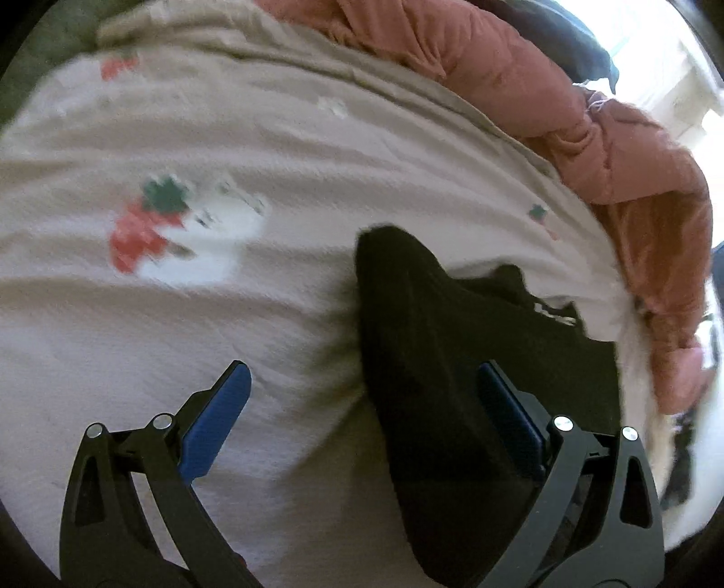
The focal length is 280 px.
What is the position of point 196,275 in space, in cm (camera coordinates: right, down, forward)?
(-8.5, -0.7, 12.5)

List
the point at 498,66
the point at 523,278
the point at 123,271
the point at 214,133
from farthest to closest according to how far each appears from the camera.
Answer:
the point at 498,66 → the point at 523,278 → the point at 214,133 → the point at 123,271

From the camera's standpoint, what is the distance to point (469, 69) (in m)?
0.268

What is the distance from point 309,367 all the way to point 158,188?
14.0 cm

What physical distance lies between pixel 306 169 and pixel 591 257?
0.518m

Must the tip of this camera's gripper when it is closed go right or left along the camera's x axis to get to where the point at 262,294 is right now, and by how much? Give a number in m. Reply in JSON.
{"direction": "left", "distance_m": 0.051}

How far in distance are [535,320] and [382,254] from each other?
0.546 ft

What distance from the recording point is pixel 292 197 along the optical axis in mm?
171

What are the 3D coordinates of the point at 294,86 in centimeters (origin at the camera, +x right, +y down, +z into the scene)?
(-6.9, -20.8, 22.6)

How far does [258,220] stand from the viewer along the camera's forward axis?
0.155 m

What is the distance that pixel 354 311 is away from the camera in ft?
0.519

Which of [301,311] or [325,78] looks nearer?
[301,311]

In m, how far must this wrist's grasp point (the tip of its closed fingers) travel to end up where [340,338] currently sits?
0.022

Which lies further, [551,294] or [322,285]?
[551,294]

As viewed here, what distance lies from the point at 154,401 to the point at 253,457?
0.172ft

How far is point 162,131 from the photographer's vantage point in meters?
0.138

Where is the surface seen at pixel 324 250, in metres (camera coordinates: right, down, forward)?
(-0.022, -0.023, 0.166)

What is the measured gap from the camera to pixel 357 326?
15.5cm

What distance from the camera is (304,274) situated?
0.154m

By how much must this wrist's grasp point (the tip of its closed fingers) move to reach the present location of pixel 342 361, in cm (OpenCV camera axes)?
(-1.0, 0.3, 1.3)

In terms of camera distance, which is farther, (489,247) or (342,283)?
(489,247)

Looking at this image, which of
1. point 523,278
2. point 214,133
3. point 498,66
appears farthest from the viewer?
point 498,66

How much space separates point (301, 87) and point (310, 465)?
0.318m

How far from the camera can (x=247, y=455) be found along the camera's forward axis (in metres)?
0.101

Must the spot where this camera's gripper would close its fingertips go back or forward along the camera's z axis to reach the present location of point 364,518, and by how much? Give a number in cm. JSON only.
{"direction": "back", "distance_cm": 2.2}

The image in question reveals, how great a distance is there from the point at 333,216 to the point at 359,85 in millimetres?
217

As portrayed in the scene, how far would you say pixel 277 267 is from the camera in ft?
0.489
